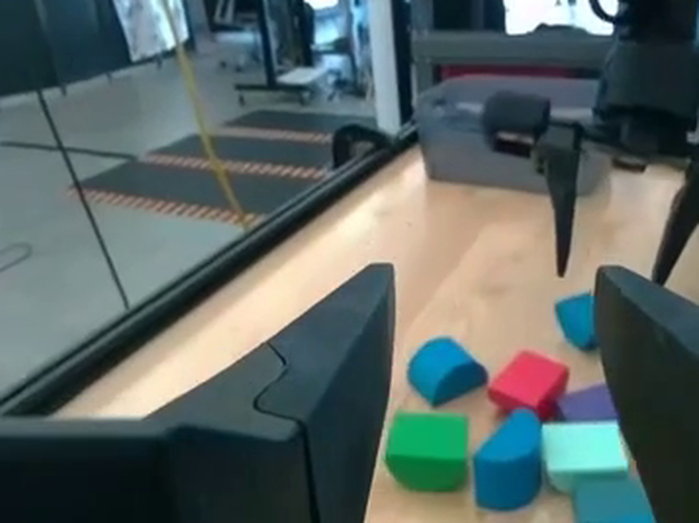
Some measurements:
- Would the red cube near (531, 382) be cut away before the middle if you cropped the photo bit by bit from its right side?
- yes
- Answer false or true: the green block near (425, 449) is to the left of the red cube near (531, 382).
- true
